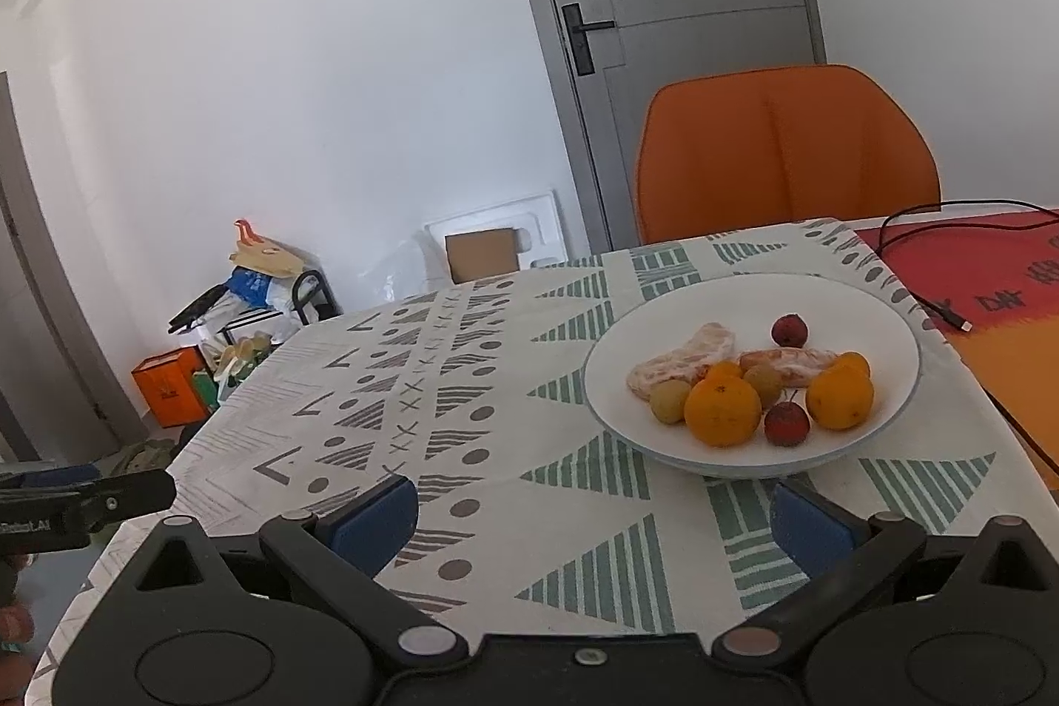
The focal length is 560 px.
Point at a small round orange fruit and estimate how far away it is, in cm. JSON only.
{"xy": [724, 410], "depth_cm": 28.6}
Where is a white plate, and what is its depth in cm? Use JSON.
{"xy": [848, 320], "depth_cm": 34.0}
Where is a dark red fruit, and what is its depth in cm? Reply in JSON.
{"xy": [787, 423], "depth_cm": 28.1}
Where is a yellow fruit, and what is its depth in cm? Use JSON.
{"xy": [840, 399], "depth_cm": 27.2}
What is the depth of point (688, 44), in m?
1.480
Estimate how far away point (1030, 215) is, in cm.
48.1
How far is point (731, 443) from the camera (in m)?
0.291
